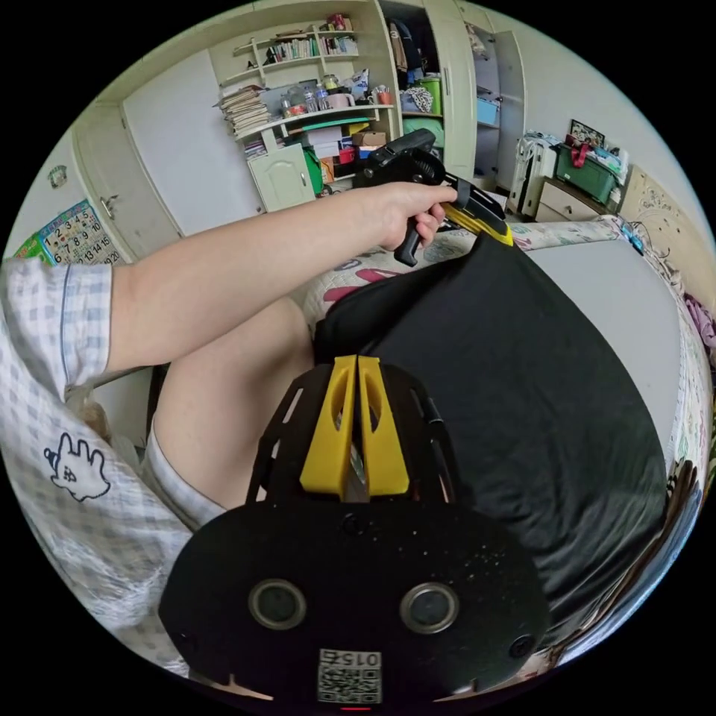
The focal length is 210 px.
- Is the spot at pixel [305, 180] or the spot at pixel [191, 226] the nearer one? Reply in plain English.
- The spot at pixel [305, 180] is closer.
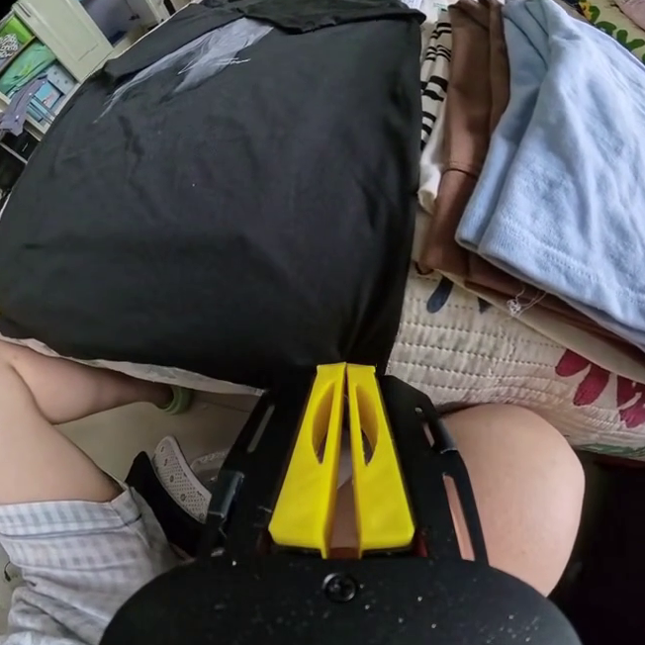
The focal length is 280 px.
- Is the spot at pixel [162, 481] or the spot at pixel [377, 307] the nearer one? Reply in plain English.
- The spot at pixel [377, 307] is closer.
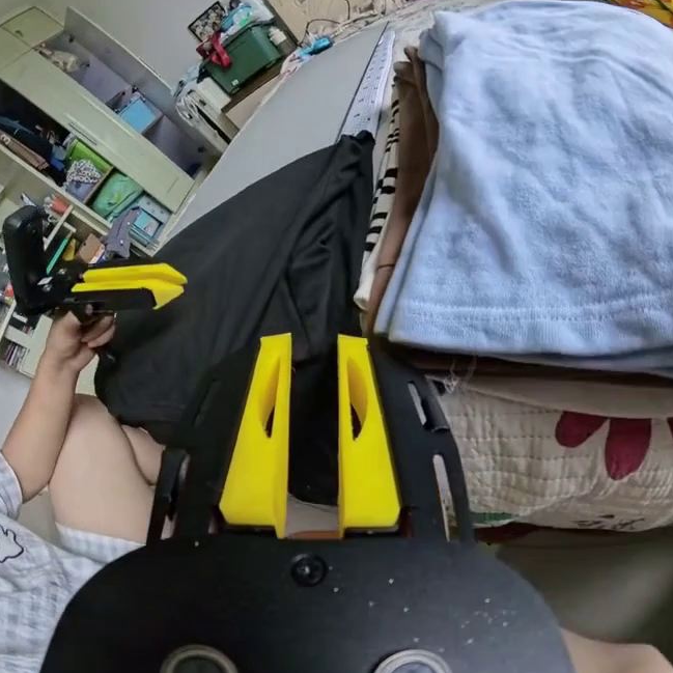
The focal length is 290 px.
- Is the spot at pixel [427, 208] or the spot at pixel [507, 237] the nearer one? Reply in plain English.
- The spot at pixel [507, 237] is closer.
